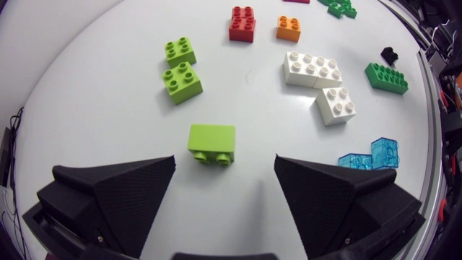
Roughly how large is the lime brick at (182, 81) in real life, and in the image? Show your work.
Real span ~ 3.0 cm
Edges: (166, 90), (195, 75)
Apparent span = sqrt((195 - 166)**2 + (90 - 75)**2) = 33 px
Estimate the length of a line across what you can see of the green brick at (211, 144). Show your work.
Real span ~ 3.1 cm
Edges: (188, 143), (234, 145)
Apparent span = sqrt((234 - 188)**2 + (145 - 143)**2) = 46 px
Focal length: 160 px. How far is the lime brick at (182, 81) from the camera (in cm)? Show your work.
Distance = focal length * real span / apparent span = 160 * 3.0 / 33 = 14.5 cm
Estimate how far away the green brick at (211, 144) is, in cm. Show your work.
Distance = focal length * real span / apparent span = 160 * 3.1 / 46 = 10.8 cm
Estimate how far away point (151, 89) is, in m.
0.173
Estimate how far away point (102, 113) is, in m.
0.166
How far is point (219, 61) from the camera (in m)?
0.182
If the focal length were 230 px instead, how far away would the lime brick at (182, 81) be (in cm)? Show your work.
Distance = focal length * real span / apparent span = 230 * 3.0 / 33 = 20.9 cm
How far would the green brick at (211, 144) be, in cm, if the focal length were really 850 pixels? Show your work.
Distance = focal length * real span / apparent span = 850 * 3.1 / 46 = 57.3 cm
